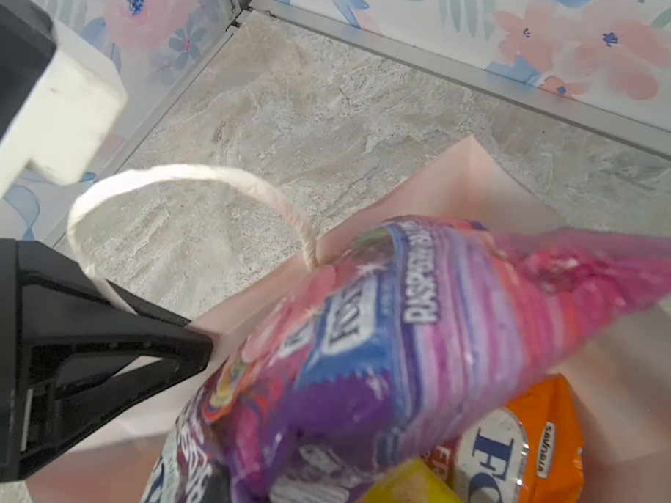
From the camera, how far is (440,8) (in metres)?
0.53

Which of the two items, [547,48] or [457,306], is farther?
[547,48]

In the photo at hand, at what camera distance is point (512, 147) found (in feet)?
1.65

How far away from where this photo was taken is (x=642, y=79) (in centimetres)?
48.1

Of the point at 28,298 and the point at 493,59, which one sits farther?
the point at 493,59

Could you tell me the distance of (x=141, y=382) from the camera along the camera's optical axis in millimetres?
182

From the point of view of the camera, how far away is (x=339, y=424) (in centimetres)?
9.2

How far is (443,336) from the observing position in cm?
9.7

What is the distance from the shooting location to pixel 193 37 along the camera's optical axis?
26.00 inches

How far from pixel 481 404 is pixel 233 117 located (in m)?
0.53

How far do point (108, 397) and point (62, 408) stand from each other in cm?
1.6

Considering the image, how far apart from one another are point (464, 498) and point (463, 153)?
16.5 centimetres

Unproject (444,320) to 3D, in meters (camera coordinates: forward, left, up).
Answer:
(0.099, -0.019, -0.012)

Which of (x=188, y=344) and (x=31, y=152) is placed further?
(x=188, y=344)

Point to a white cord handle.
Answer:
(182, 174)

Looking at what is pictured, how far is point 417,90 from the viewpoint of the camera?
54.6cm

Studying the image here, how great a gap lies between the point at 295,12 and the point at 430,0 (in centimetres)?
19.4

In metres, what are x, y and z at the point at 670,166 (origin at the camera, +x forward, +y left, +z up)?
(0.475, -0.272, 0.070)
